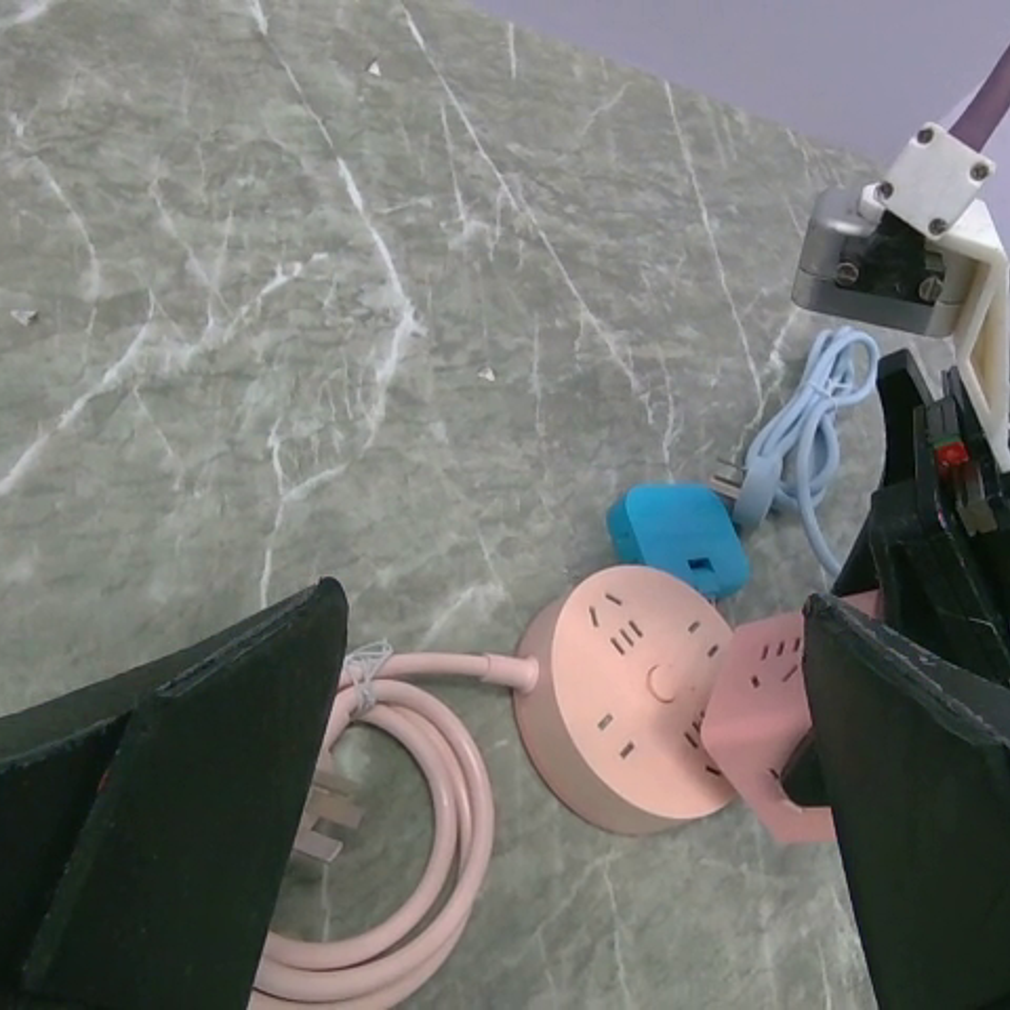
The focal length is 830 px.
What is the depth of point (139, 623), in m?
0.248
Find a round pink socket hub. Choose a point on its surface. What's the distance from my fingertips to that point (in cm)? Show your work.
Where the fingertips would meet: at (570, 608), depth ≈ 14.9 cm
Round pink socket hub: at (628, 651), depth ≈ 31.5 cm
Forward = object depth - fingertip depth = 31.5 - 14.9 = 16.6 cm
Right of the fingertips ≈ 1.5 cm
Down from the fingertips ≈ 3.6 cm
Straight-line distance = √(forward² + right² + down²) = √(16.6² + 1.5² + 3.6²) = 17.1 cm
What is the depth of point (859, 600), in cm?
28.3
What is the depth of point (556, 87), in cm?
54.4
